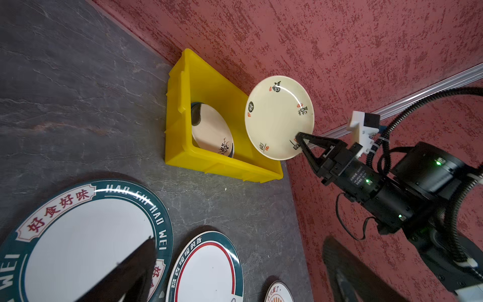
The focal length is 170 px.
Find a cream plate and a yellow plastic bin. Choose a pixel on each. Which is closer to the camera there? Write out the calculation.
Cream plate: at (279, 110), depth ≈ 34.6 cm
Yellow plastic bin: at (197, 83), depth ≈ 45.8 cm
Depths: 34.6 < 45.8
Answer: cream plate
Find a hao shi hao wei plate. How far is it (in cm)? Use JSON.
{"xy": [207, 276], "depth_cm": 33.0}
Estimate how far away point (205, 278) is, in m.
0.324
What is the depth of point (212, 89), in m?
0.486
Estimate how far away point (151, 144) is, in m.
0.340
